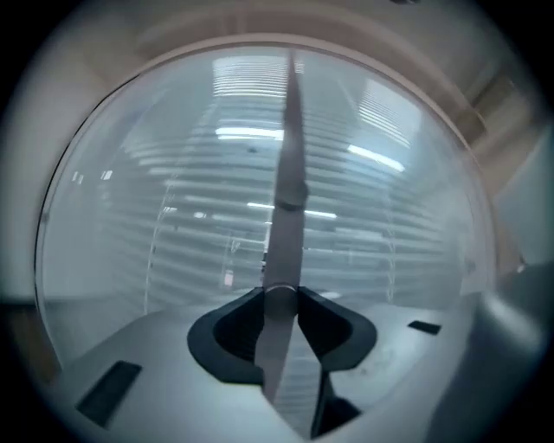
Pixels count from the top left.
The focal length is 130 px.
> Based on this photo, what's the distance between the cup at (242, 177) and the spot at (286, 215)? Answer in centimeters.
This photo doesn't show any cup.
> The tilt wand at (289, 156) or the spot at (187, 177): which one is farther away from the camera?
The spot at (187, 177).
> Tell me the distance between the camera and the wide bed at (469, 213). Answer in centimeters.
I can't spot any wide bed.
